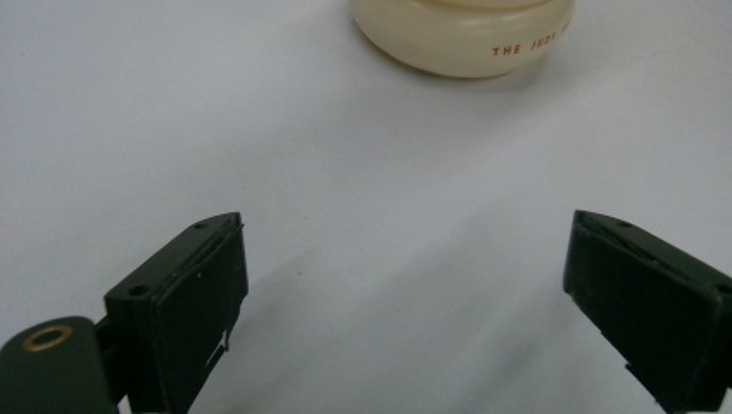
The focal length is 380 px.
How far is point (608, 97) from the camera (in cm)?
16.8
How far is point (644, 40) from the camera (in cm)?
19.1
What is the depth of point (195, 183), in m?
0.14
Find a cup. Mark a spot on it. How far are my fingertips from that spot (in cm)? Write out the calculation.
Where the fingertips would meet: at (398, 232), depth ≈ 11.4 cm
Cup: at (461, 33), depth ≈ 14.1 cm
Forward = object depth - fingertip depth = 14.1 - 11.4 = 2.7 cm
Right of the fingertips ≈ 2.7 cm
Down from the fingertips ≈ -7.3 cm
Straight-line distance = sqrt(forward^2 + right^2 + down^2) = sqrt(2.7^2 + 2.7^2 + (-7.3)^2) = 8.2 cm
